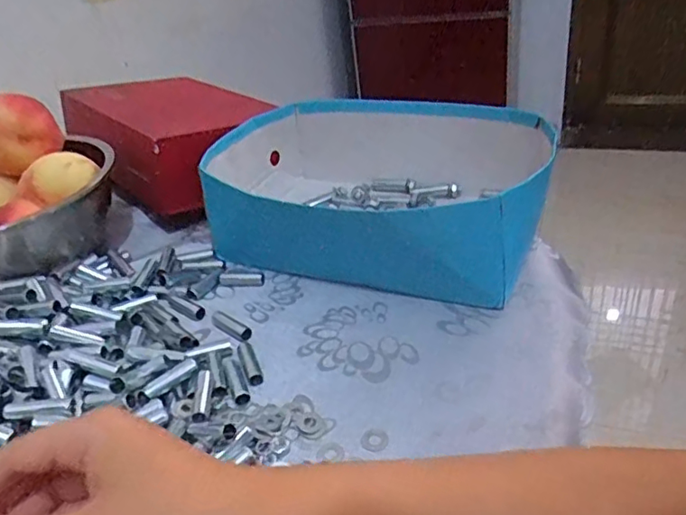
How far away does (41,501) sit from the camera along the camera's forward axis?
0.272 m

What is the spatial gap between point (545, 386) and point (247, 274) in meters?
0.277

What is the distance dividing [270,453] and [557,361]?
21.1cm

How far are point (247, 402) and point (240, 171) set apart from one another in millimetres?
290

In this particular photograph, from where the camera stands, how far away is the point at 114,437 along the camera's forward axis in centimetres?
24.2

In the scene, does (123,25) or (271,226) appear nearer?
(271,226)

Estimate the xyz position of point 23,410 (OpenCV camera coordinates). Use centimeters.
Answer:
(-19.7, 9.5, 36.1)

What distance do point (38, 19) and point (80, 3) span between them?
81 mm

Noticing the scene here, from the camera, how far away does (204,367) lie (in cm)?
42.5

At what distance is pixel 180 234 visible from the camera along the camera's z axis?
618 mm

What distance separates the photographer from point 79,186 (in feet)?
1.889

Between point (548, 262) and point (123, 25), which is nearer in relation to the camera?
point (548, 262)

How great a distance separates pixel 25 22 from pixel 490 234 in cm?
98.0

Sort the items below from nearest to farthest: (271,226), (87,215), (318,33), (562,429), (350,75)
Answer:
(562,429)
(271,226)
(87,215)
(318,33)
(350,75)

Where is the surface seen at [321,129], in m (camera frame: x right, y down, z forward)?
(-0.024, -0.148, 0.671)

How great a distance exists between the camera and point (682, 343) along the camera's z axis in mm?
1450

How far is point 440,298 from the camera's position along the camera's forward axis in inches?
18.59

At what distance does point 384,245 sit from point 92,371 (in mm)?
227

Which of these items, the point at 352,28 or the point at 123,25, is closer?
the point at 123,25

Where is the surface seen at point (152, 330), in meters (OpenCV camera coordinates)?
(-0.153, 0.059, 0.468)

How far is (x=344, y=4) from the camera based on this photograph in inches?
75.65

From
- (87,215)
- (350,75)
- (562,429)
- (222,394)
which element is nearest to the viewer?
(562,429)

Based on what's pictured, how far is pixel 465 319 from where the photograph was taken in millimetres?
451
